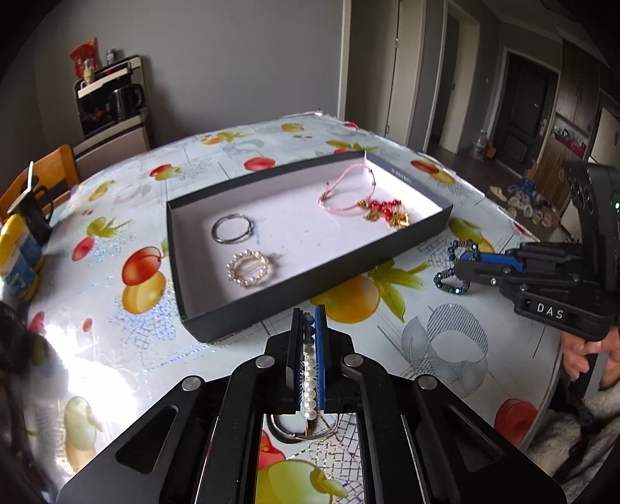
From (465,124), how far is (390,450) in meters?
3.595

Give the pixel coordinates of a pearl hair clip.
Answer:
(308, 372)

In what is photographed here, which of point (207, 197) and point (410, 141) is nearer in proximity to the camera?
point (207, 197)

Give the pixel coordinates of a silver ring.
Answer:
(232, 230)

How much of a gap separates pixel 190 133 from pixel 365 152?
1265 millimetres

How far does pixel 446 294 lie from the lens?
20.7 centimetres

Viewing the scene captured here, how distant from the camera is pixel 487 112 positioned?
2.431 m

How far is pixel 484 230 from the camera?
0.282m

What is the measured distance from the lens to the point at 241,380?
0.210ft

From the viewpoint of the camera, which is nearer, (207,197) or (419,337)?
(419,337)

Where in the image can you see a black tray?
[310,271]

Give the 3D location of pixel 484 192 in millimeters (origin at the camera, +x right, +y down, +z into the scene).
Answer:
(1802, -660, 1918)

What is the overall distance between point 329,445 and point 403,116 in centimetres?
257.6

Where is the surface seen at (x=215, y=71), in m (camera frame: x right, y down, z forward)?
(-0.538, -1.045, 0.969)

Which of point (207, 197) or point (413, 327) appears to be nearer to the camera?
point (413, 327)

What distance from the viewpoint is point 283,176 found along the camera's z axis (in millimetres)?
303

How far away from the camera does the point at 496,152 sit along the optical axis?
2.768 meters

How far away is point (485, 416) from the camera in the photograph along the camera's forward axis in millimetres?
119

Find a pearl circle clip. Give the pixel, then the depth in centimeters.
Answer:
(248, 270), 22.2 centimeters

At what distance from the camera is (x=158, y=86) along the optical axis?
0.850 m

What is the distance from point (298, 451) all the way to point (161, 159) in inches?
23.16
